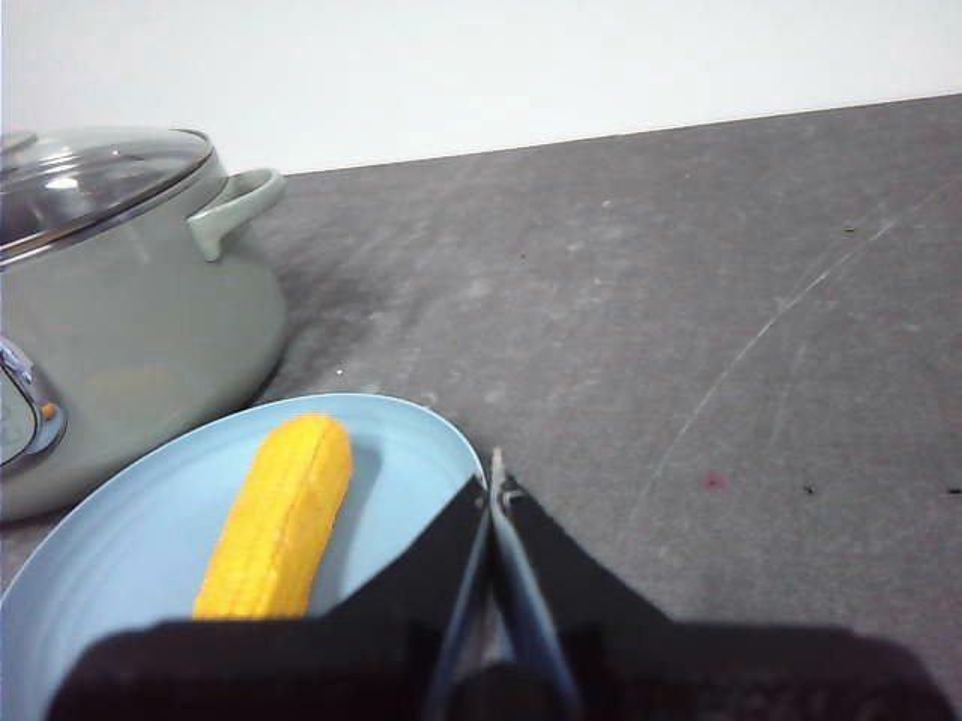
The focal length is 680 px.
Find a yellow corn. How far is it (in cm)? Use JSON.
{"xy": [278, 526], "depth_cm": 26.1}
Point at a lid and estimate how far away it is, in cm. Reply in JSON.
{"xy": [65, 179], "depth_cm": 44.1}
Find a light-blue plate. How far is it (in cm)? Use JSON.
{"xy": [122, 564], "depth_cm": 30.7}
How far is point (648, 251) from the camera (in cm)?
48.8
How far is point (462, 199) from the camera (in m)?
0.660
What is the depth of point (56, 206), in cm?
42.9
